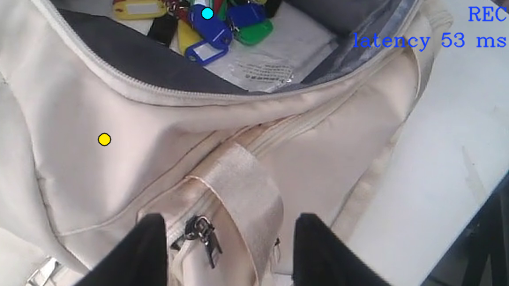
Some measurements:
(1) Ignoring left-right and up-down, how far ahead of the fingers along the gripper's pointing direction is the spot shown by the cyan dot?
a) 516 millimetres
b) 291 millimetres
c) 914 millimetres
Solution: b
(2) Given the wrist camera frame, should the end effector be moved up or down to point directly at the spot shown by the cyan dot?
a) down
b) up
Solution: b
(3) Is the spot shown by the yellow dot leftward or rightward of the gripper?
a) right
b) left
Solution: b
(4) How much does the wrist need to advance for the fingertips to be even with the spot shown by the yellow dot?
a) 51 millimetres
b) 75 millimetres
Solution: b
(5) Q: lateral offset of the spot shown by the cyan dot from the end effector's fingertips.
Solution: left: 17 millimetres
